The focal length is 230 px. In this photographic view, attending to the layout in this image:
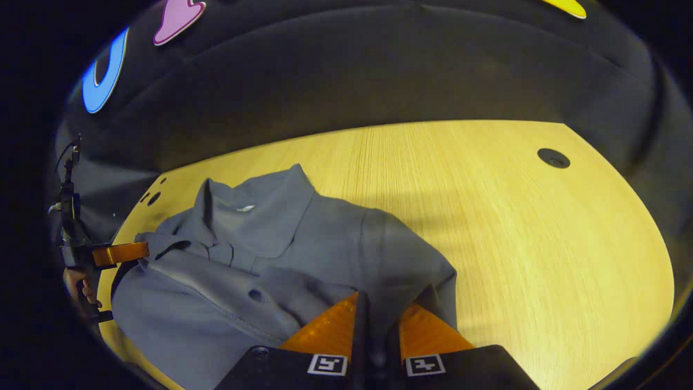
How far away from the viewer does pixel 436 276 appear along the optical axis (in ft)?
0.51

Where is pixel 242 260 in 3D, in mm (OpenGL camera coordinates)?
(-120, -82, -224)

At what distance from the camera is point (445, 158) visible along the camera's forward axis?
267 mm

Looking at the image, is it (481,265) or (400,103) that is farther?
(400,103)

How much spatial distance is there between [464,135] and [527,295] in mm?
269

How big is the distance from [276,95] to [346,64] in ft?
0.38

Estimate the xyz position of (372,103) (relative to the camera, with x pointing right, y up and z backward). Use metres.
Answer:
(0.035, 0.156, -0.309)

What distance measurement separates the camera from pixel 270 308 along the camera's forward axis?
168mm

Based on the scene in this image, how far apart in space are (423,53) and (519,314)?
1.126 ft

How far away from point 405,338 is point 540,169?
0.29m

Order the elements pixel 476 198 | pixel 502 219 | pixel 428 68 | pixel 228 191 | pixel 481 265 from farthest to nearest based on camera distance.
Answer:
pixel 228 191, pixel 428 68, pixel 476 198, pixel 502 219, pixel 481 265

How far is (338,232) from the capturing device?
8.50 inches

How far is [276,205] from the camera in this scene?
0.842 ft

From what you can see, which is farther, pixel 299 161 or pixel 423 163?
pixel 299 161

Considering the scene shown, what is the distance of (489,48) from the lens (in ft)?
0.64

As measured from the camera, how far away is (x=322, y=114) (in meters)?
0.33

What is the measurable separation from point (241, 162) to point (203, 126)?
0.11 metres

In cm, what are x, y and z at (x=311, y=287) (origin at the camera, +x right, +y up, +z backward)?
(-3.3, -9.2, -18.3)

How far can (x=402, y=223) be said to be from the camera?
0.660 ft

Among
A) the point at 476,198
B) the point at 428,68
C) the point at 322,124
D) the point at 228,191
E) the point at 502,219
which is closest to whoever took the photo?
the point at 502,219

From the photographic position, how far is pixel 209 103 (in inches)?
11.50

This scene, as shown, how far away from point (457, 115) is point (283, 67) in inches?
11.09

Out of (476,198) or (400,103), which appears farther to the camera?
(400,103)
